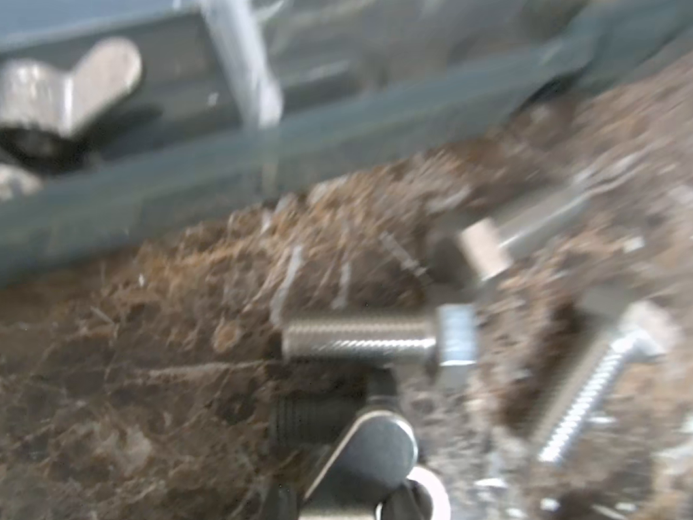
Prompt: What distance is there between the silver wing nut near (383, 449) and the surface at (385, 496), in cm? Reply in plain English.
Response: approx 0.9 centimetres

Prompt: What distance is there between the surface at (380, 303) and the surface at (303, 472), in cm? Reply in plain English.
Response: approx 5.0 centimetres

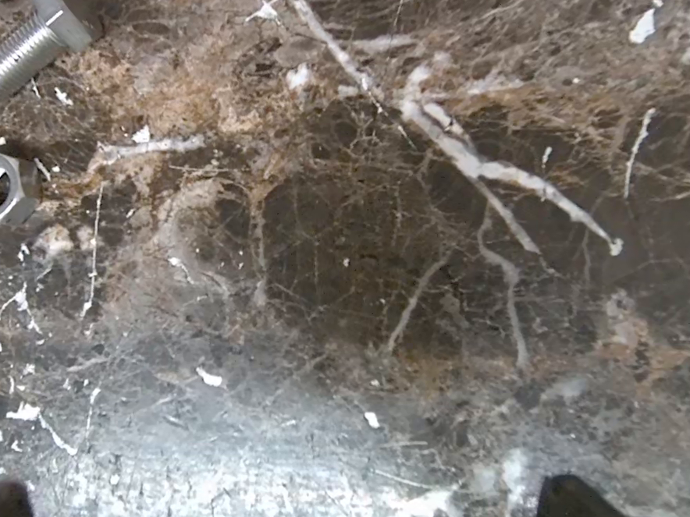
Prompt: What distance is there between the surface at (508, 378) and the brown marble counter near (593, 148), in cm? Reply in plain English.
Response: approx 7.5 centimetres

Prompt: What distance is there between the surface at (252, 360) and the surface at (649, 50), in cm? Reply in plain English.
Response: approx 16.2 centimetres

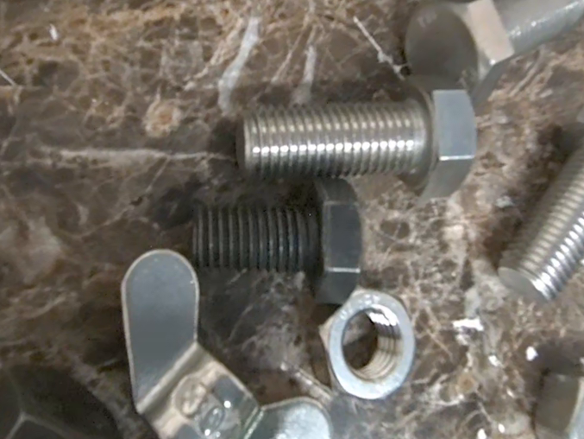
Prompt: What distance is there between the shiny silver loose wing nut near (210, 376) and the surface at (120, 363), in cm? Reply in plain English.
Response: approx 2.2 centimetres

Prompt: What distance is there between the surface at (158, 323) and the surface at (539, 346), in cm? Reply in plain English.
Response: approx 10.1 centimetres

